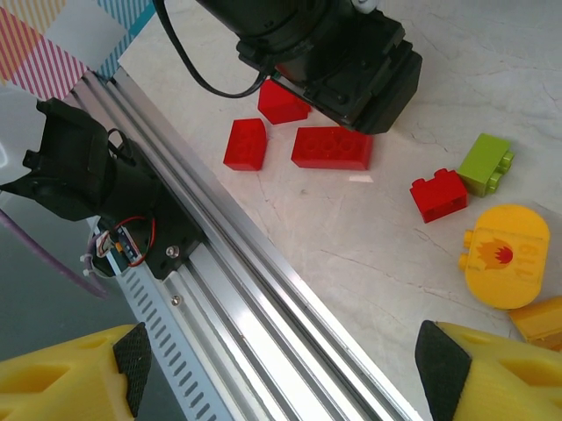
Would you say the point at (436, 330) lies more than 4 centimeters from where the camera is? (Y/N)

Y

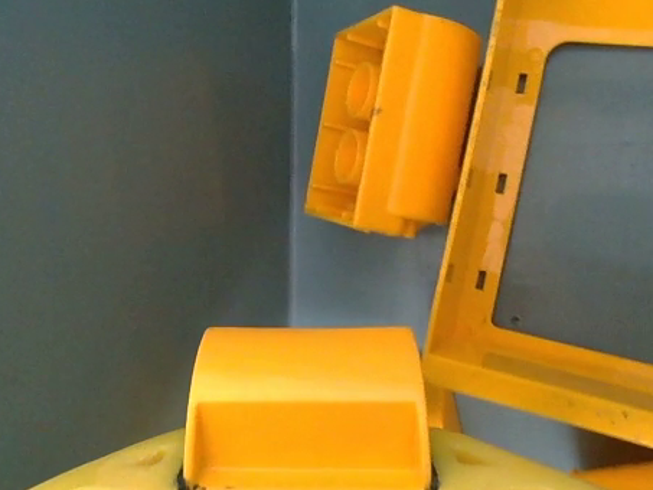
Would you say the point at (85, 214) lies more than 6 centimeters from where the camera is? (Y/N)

Y

